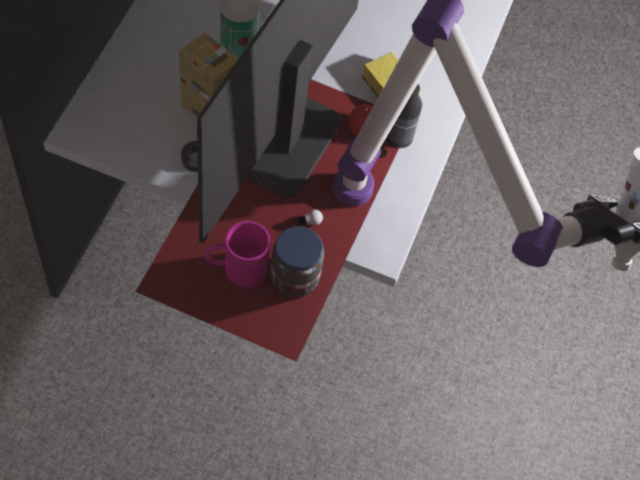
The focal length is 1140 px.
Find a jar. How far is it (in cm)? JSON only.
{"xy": [297, 261], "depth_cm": 194.6}
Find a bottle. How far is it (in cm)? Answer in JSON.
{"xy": [406, 122], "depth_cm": 213.3}
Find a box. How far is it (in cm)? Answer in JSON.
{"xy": [202, 71], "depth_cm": 205.5}
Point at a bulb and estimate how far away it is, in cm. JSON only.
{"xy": [310, 218], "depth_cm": 209.1}
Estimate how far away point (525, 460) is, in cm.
266.9
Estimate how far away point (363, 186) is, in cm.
211.6
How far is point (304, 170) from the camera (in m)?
2.156
